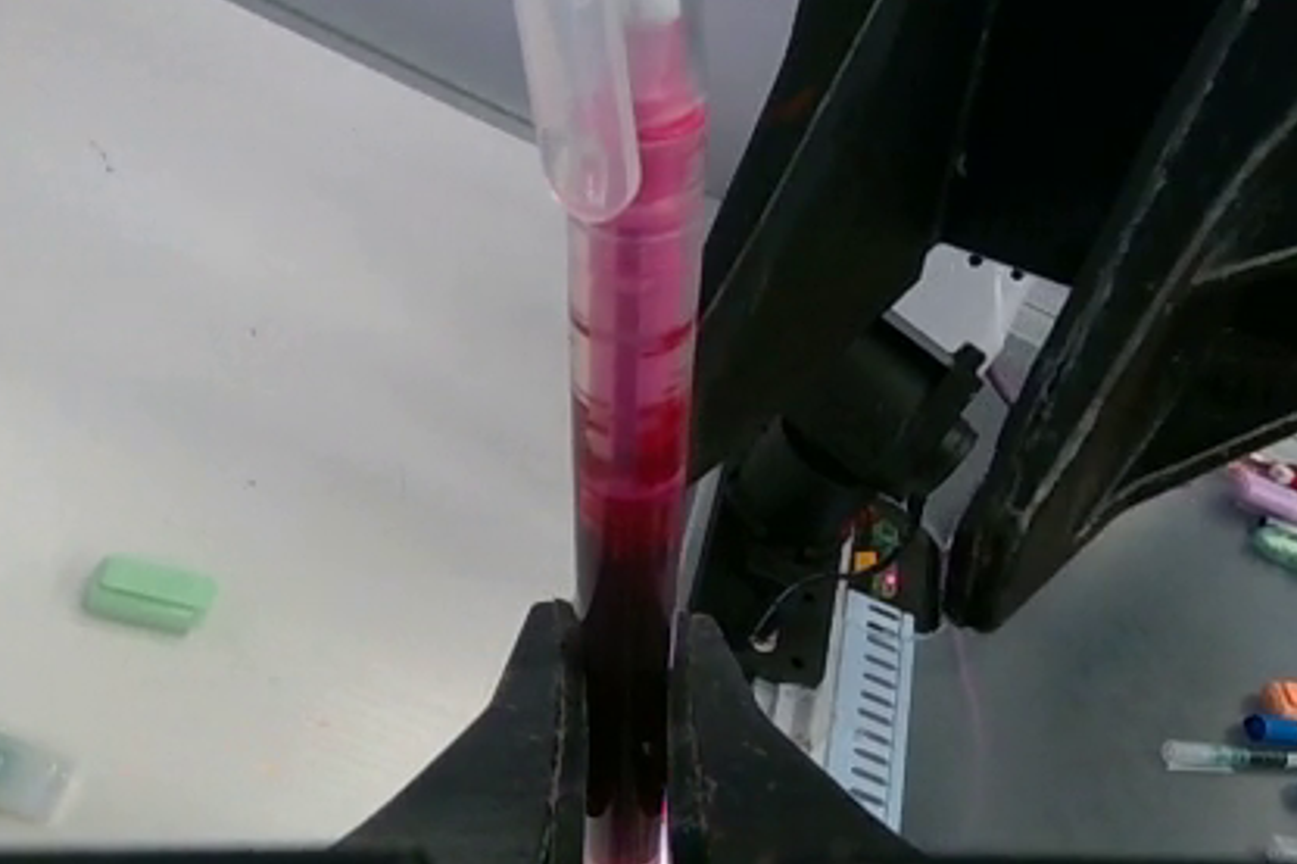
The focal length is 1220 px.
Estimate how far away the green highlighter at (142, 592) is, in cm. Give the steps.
True size ≈ 4.3 cm
Endpoints: (90, 579), (205, 608)
Size in the image = √((205 − 90)² + (608 − 579)²) = 119 px
Distance from the camera = focal length × true size ÷ size in the image = 1220 × 4.3 ÷ 119 = 44.1 cm
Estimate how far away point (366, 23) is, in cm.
81.9
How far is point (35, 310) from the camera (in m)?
0.54
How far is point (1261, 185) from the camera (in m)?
0.11
